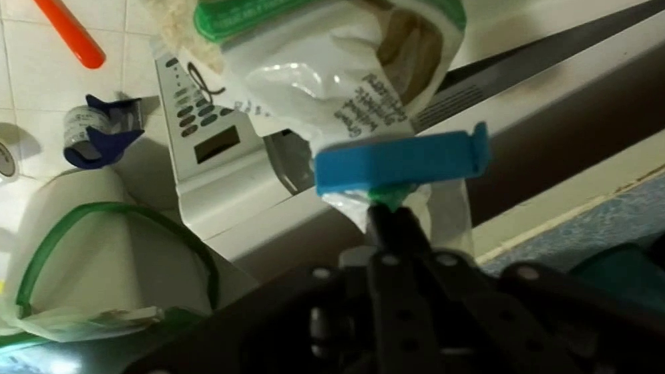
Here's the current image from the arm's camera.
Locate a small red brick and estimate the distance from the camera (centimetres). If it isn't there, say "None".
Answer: None
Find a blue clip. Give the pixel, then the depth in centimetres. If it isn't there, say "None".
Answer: 396,161, 15.4 centimeters
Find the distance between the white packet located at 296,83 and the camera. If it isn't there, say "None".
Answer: 15.0 centimeters
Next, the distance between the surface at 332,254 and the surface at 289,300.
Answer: 34.0 centimeters
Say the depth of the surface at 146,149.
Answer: 61.7 centimeters
